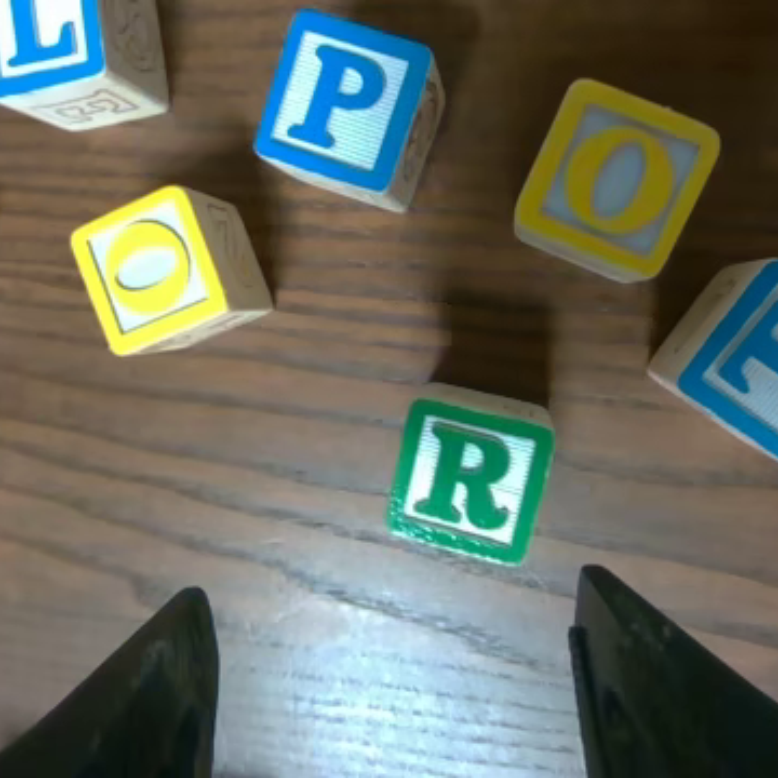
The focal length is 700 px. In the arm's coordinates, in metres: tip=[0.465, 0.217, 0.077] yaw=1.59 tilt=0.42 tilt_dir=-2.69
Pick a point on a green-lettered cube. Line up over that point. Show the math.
Green-lettered cube: pixel (476, 435)
Going straight down, the gripper lands at: (423, 543)
Gap right in the image ≈ 0.010 m
Gap up in the image ≈ 0.023 m
Image right, in the arm's axes = (cos(yaw), sin(yaw)) = (cos(1.59), sin(1.59)) = (-0.019, 1.000)
Image up, in the arm's axes = (-sin(yaw), cos(yaw)) = (-1.000, -0.019)
Move = gap right × image right + gap up × image up = 0.010 × (-0.019, 1.000) + 0.023 × (-1.000, -0.019) = (-0.023, 0.010) m
New position = tip + move = (0.465, 0.217) + (-0.023, 0.010) = (0.442, 0.227) m
Length of the move = √((-0.023)² + 0.010²) = 0.025 m
Lined up already (within 0.02 m)? 0.025 ≥ 0.02, so no
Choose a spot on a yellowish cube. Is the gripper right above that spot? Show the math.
Yellowish cube: pixel (629, 154)
Going straight down, the gripper lands at: (423, 543)
Gap right in the image ≈ 0.038 m
Gap up in the image ≈ 0.076 m
Image right, in the arm's axes = (cos(yaw), sin(yaw)) = (cos(1.59), sin(1.59)) = (-0.019, 1.000)
Image up, in the arm's axes = (-sin(yaw), cos(yaw)) = (-1.000, -0.019)
Move = gap right × image right + gap up × image up = 0.038 × (-0.019, 1.000) + 0.076 × (-1.000, -0.019) = (-0.077, 0.037) m
New position = tip + move = (0.465, 0.217) + (-0.077, 0.037) = (0.388, 0.254) m
Length of the move = √((-0.077)² + 0.037²) = 0.085 m
Lined up (within 0.02 m)? 0.085 ≥ 0.02, so no
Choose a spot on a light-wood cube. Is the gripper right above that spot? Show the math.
Light-wood cube: pixel (163, 251)
Going straight down, the gripper lands at: (423, 543)
Gap right in the image ≈ -0.056 m
Gap up in the image ≈ 0.060 m
Image right, in the arm's axes = (cos(yaw), sin(yaw)) = (cos(1.59), sin(1.59)) = (-0.019, 1.000)
Image up, in the arm's axes = (-sin(yaw), cos(yaw)) = (-1.000, -0.019)
Move = gap right × image right + gap up × image up = -0.056 × (-0.019, 1.000) + 0.060 × (-1.000, -0.019) = (-0.059, -0.057) m
New position = tip + move = (0.465, 0.217) + (-0.059, -0.057) = (0.406, 0.160) m
Length of the move = √((-0.059)² + (-0.057)²) = 0.082 m
Lined up (within 0.02 m)? 0.082 ≥ 0.02, so no
